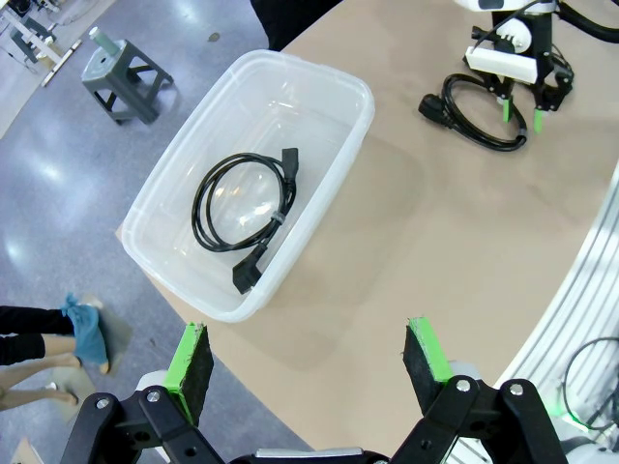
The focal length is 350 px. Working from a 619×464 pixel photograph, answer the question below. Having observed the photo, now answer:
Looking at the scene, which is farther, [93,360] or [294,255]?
[93,360]

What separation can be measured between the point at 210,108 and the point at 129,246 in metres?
0.21

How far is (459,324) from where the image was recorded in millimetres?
419

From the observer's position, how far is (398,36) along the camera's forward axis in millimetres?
545

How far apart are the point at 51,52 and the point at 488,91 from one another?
3184 millimetres

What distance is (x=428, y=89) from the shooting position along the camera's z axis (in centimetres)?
50.8

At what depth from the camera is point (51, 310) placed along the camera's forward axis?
131.5 centimetres

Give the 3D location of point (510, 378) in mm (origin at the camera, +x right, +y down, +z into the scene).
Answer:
(355, 246, 511)

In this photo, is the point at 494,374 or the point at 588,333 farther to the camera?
the point at 588,333

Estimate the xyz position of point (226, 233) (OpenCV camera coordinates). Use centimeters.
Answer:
(-11.6, -0.8, 49.5)

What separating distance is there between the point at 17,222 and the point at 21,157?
1.937 ft

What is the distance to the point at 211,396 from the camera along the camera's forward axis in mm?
1350

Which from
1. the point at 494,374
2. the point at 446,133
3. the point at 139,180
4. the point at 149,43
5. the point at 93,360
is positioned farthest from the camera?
the point at 149,43

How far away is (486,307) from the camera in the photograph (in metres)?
0.42

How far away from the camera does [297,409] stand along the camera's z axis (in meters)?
0.43

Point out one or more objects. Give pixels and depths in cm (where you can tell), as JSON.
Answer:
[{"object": "clear bin", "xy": [324, 207]}, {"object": "stored coil", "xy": [281, 207], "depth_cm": 45.1}]

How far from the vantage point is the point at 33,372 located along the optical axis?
1234 mm

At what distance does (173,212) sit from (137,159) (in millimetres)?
1497
